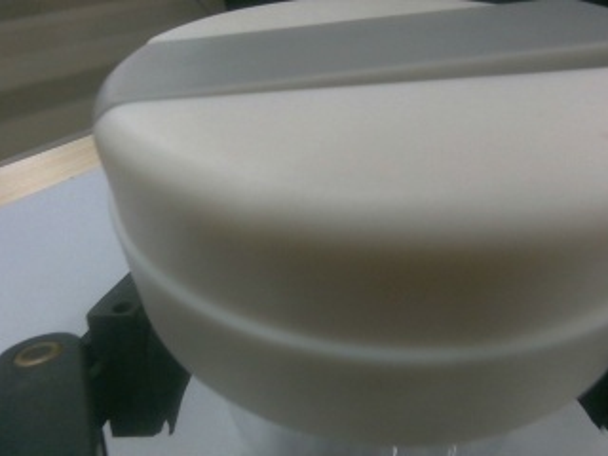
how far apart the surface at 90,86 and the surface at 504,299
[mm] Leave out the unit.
1489
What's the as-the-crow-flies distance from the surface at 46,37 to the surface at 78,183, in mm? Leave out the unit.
1178
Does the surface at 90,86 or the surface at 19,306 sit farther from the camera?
surface at 90,86
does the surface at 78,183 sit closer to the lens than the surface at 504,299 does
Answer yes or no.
No.
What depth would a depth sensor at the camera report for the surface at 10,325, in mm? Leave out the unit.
174
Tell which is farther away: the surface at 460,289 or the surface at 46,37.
surface at 46,37
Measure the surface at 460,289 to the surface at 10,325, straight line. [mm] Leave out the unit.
197
